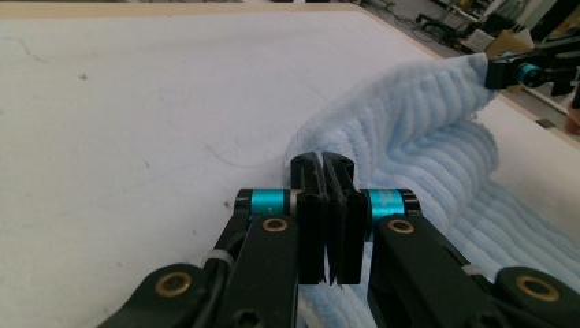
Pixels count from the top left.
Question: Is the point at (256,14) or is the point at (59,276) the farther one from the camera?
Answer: The point at (256,14)

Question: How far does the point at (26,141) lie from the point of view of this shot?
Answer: 172 mm

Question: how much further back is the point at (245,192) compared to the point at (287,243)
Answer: 25 mm

